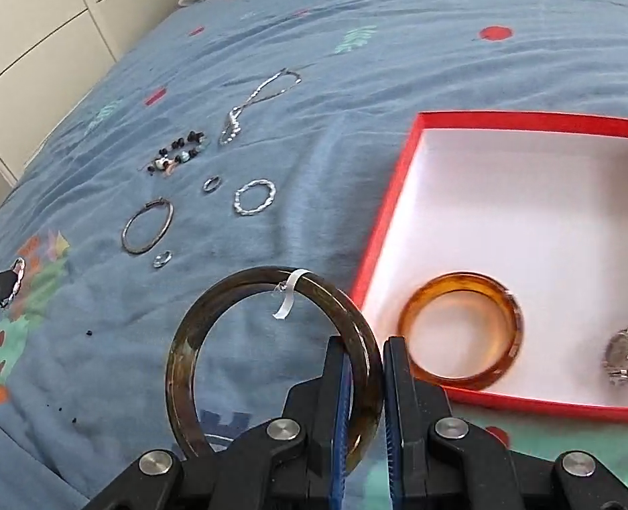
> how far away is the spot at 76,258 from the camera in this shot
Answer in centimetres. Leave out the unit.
43
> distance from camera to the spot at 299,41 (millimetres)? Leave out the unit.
589
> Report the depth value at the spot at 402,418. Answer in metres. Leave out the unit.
0.08
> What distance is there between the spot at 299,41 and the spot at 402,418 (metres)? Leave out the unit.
0.63
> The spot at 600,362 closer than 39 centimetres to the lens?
Yes
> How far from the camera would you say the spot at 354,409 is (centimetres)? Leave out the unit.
11
